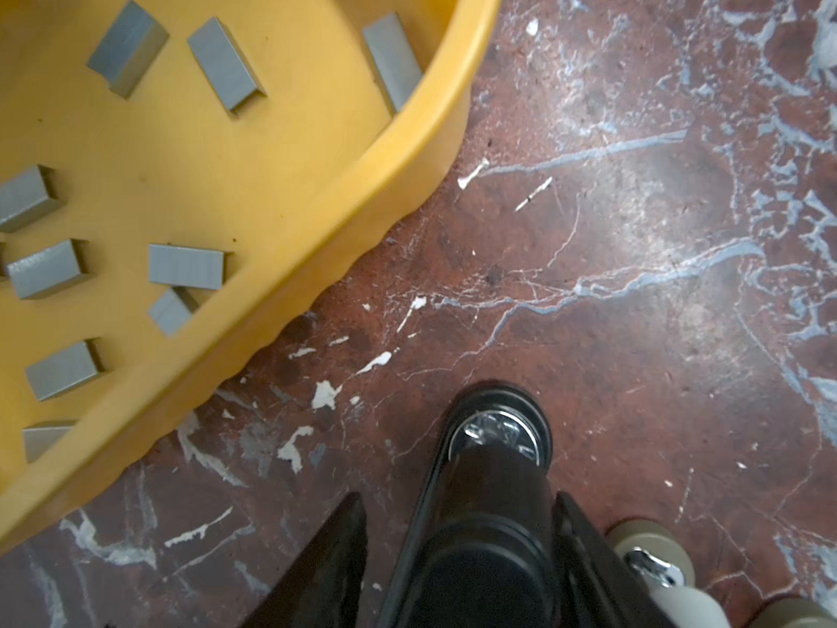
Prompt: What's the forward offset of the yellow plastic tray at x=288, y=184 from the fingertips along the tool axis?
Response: 6.7 centimeters.

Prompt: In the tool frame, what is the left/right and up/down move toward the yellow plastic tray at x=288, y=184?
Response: Go 5.7 centimeters left and 6.8 centimeters up.

